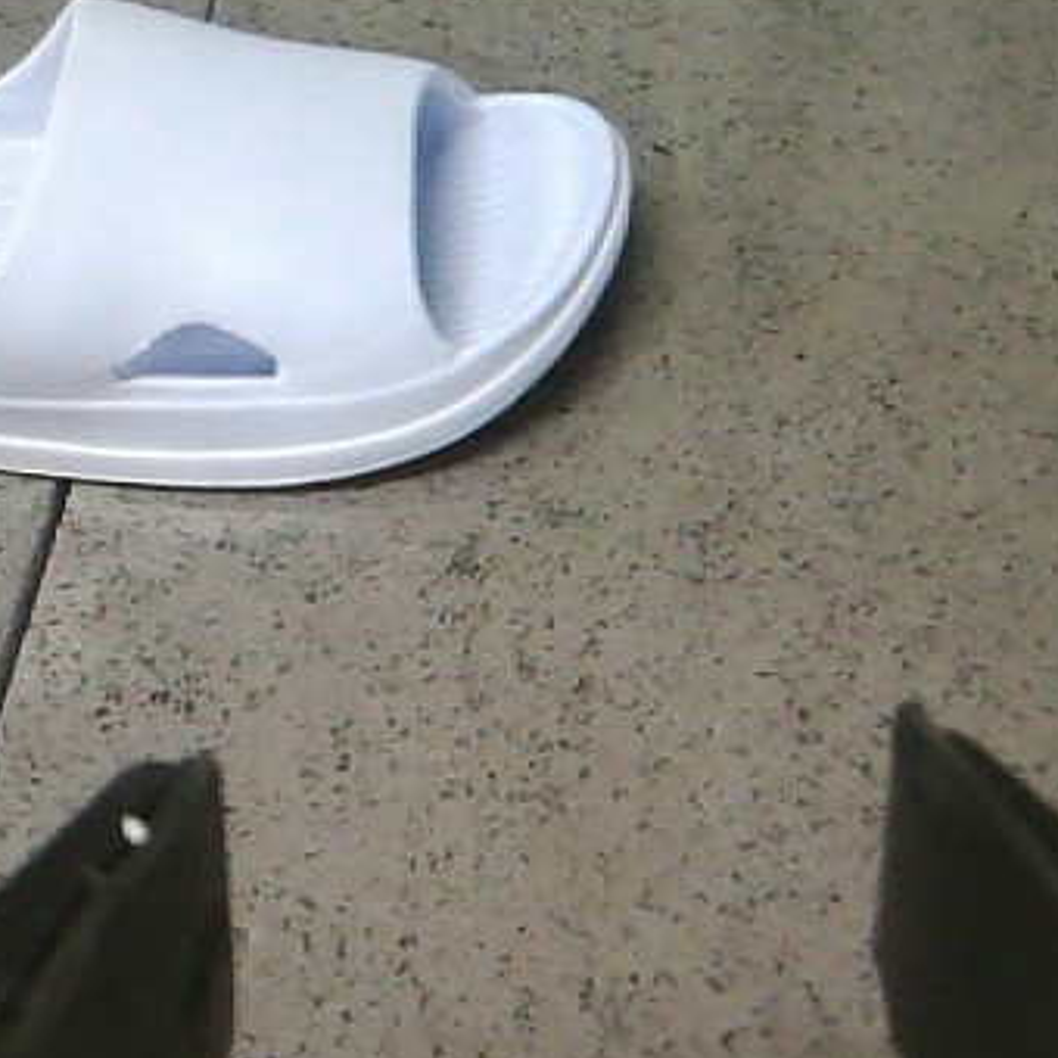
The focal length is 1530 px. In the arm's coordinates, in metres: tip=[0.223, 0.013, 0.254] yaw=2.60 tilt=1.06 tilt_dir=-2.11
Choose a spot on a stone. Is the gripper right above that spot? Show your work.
Stone: at (4, 670)
Spot straight below the gripper: below the image
Error right in the image ~ -0.106 m
Error up in the image ~ 0.107 m
Image right, in the arm's axes = (cos(yaw), sin(yaw)) = (cos(2.60), sin(2.60)) = (-0.857, 0.516)
Image up, in the arm's axes = (-sin(yaw), cos(yaw)) = (-0.516, -0.857)
Move = error right * image right + error up * image up = -0.106 * (-0.857, 0.516) + 0.107 * (-0.516, -0.857) = (0.036, -0.146) m
Target = tip + move = (0.223, 0.013) + (0.036, -0.146) = (0.259, -0.133) m
Distance to move = sqrt(0.036**2 + (-0.146)**2) = 0.150 m
Lined up (within 0.02 m)? 0.150 >= 0.02, so no
